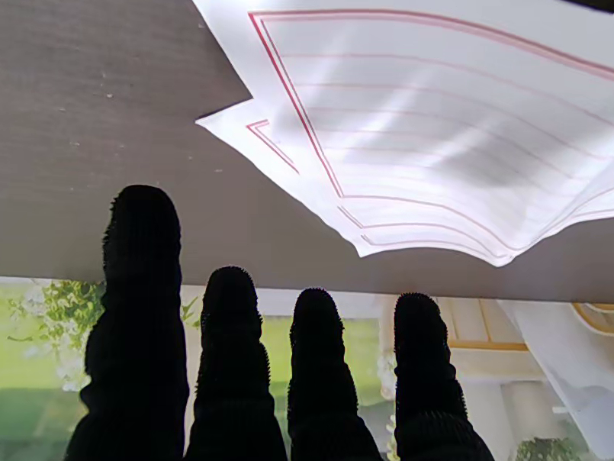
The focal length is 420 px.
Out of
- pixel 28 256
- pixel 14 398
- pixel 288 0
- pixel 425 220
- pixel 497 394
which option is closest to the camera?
pixel 288 0

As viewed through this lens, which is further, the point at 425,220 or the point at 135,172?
the point at 425,220

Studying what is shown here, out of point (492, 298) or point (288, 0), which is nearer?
point (288, 0)

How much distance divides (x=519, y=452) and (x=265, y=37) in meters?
0.579

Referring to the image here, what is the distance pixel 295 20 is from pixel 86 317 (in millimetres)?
469

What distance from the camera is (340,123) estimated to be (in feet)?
0.575

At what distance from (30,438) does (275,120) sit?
462 millimetres

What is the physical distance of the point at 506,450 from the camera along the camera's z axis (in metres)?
0.517

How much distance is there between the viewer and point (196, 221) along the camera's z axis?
0.981ft

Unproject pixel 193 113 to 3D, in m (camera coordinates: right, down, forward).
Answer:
(-0.048, -0.050, 0.175)

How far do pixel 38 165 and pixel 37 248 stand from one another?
0.180 m

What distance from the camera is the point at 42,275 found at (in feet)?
1.512

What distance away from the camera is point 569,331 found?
2.062ft

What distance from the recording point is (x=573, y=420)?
55.7 cm

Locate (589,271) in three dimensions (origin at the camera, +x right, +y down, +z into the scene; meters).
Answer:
(0.310, 0.044, 0.459)

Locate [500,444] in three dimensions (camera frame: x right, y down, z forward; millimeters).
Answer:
(237, 261, 519)

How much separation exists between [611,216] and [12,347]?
584 millimetres

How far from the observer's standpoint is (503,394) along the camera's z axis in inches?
21.78

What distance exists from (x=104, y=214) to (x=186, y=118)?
144 millimetres

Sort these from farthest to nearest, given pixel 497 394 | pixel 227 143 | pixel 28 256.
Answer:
pixel 497 394
pixel 28 256
pixel 227 143

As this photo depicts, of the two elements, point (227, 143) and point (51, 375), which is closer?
point (227, 143)

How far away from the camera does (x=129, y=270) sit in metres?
0.096

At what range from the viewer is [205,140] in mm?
196
